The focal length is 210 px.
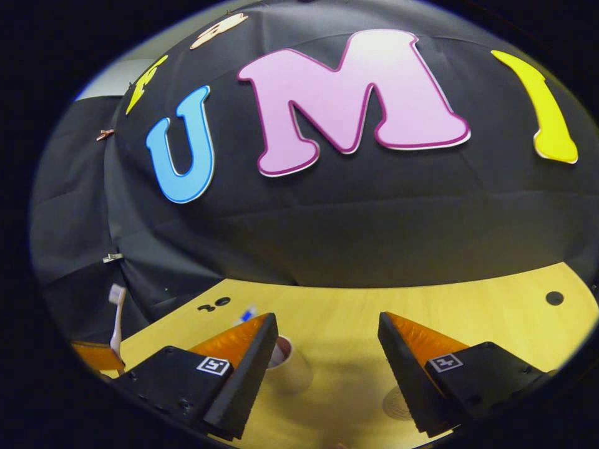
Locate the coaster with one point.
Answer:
(392,402)

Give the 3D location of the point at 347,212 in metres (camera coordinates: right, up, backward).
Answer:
(0.086, 0.024, -0.350)

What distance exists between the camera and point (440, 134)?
0.219 meters

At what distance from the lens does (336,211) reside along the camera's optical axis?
35.8 centimetres

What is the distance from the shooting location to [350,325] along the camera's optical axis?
1.118 feet

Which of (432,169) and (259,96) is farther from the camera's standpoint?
(259,96)

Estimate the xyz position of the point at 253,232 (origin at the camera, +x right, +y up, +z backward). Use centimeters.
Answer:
(-10.9, -2.0, -46.7)

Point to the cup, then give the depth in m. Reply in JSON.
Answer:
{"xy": [293, 369], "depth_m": 0.194}

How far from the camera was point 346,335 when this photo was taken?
1.032 feet

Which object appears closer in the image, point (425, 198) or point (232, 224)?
point (425, 198)

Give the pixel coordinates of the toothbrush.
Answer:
[116,318]

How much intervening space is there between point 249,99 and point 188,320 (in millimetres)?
632

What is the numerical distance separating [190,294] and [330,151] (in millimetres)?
776

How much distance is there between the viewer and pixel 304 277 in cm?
50.3

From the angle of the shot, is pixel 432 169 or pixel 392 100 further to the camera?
pixel 432 169

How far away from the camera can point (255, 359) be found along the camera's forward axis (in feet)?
0.281

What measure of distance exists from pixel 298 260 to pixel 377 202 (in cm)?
24.8

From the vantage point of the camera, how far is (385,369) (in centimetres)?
20.6

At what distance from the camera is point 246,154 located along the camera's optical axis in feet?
1.192

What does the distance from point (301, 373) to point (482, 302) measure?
36.4 centimetres
